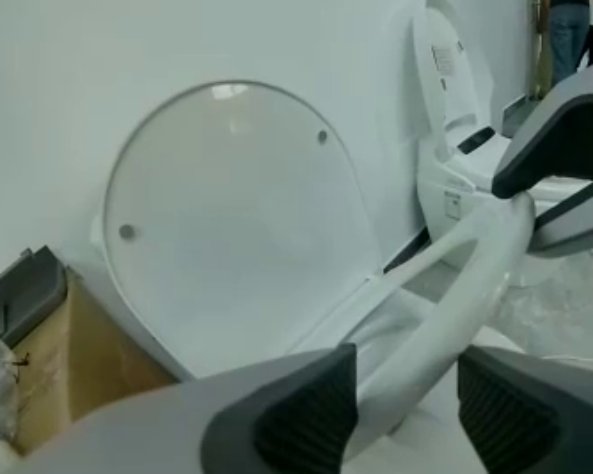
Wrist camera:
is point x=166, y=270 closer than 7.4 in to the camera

Nope.

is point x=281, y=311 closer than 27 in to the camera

Yep.

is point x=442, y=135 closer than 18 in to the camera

Nope.

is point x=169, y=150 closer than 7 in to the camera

Nope.

